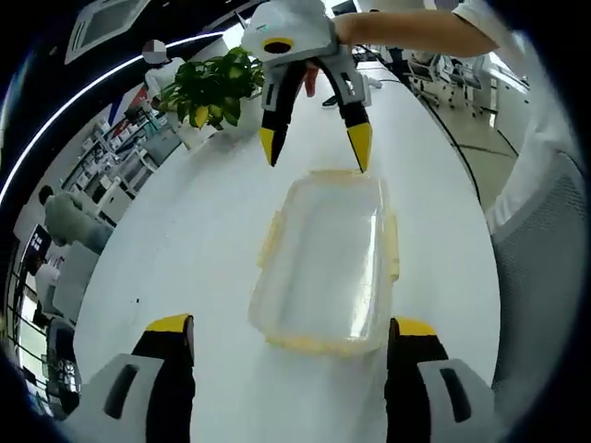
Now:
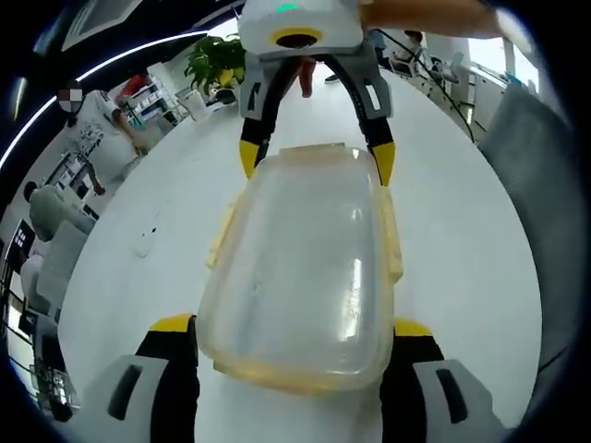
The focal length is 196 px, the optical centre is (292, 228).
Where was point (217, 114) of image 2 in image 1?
[209, 144]
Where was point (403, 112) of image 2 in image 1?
[399, 168]
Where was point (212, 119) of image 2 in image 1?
[203, 151]
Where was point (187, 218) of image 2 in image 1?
[159, 298]
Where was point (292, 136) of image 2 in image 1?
[252, 213]
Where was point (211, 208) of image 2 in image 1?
[173, 297]
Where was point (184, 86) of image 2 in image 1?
hidden
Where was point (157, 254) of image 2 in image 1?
[141, 323]
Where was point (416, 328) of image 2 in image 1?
on the gripper
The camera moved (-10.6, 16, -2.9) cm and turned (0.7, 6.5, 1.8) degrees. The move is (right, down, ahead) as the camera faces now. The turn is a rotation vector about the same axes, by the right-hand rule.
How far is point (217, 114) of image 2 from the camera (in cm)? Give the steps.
Same point in image 1: (209, 144)
Lens distortion: too large to triangulate
Depth by eye ≈ 67.6 cm
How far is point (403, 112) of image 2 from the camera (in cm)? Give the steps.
Same point in image 1: (399, 168)
Lens distortion: too large to triangulate
Depth by eye ≈ 32.7 cm
